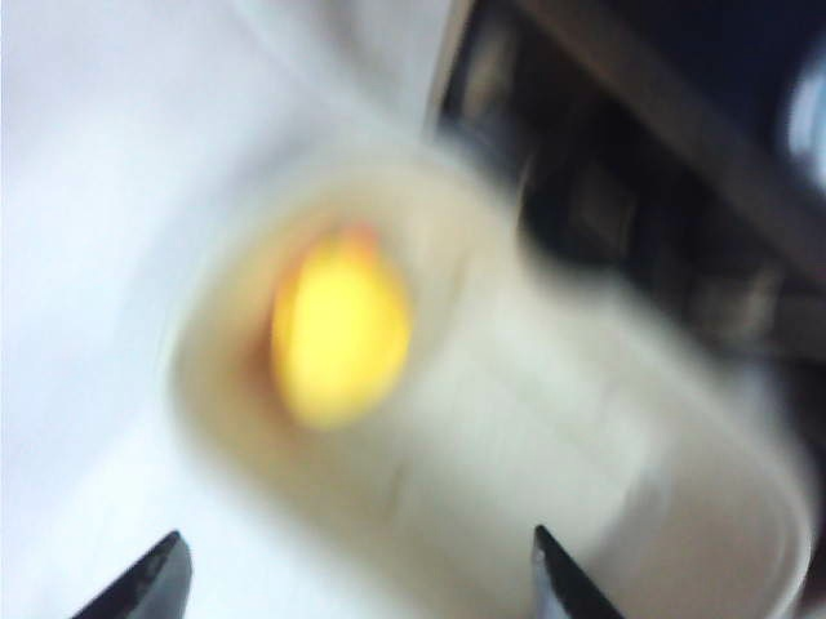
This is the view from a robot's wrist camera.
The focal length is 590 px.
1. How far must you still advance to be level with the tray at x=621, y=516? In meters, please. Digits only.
0.082
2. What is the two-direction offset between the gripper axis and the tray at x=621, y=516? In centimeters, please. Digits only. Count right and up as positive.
8.0, -9.5
